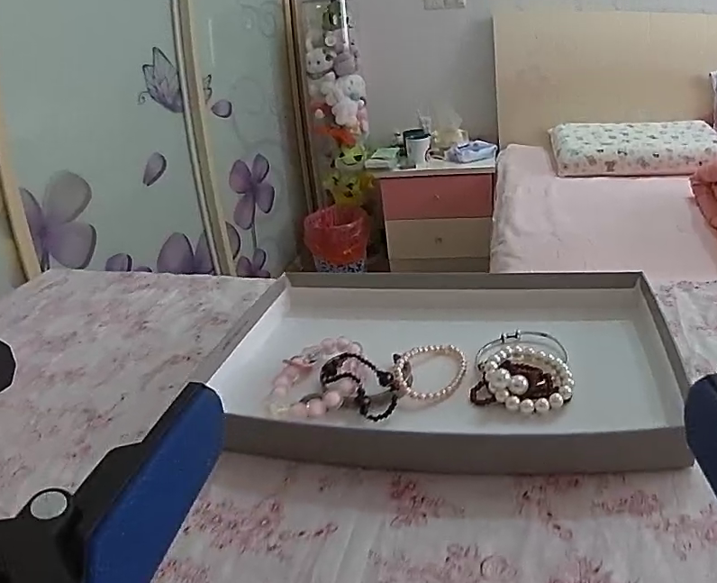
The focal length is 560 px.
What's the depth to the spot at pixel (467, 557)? The spot at pixel (467, 557) lies at roughly 25.6 cm from the camera.
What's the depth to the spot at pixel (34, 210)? The spot at pixel (34, 210) lies at roughly 108.4 cm from the camera.
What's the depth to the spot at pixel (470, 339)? The spot at pixel (470, 339) lies at roughly 44.0 cm from the camera.
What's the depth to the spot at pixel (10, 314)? The spot at pixel (10, 314) lies at roughly 59.2 cm from the camera.
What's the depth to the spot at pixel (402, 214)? The spot at pixel (402, 214) lies at roughly 217.5 cm from the camera.
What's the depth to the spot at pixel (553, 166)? The spot at pixel (553, 166) lies at roughly 189.6 cm from the camera.
